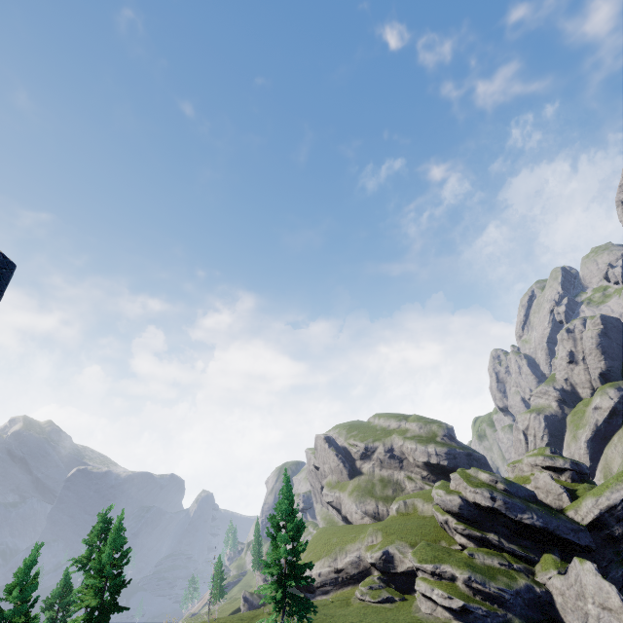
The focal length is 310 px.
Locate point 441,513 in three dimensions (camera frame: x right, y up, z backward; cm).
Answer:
(1993, -3098, -4778)

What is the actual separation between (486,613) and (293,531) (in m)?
26.8

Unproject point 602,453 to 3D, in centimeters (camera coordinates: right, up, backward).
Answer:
(6442, -3140, -6906)

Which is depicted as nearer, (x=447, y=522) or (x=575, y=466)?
(x=447, y=522)

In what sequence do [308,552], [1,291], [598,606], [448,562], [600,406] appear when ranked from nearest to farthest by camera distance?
[1,291]
[598,606]
[448,562]
[308,552]
[600,406]

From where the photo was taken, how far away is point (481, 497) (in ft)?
144

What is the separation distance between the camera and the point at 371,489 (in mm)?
70062

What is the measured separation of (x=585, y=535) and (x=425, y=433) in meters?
36.9

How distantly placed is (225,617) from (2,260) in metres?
54.2

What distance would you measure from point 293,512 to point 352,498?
46.9 metres

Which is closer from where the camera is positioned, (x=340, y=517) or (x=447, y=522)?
(x=447, y=522)

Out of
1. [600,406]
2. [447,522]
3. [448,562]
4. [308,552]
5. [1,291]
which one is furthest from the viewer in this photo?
[600,406]

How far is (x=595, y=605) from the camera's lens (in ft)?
108

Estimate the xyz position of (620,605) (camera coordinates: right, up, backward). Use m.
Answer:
(31.16, -29.69, -31.41)

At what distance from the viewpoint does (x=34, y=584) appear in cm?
2373

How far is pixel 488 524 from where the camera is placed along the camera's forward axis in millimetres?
43875

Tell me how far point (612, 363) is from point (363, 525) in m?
74.6

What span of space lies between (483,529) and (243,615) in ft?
113

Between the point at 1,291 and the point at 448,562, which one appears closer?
the point at 1,291

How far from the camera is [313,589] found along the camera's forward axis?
51438mm

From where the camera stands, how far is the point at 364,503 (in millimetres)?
66938

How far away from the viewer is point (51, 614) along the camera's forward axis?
1559 inches

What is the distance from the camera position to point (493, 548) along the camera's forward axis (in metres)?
42.6
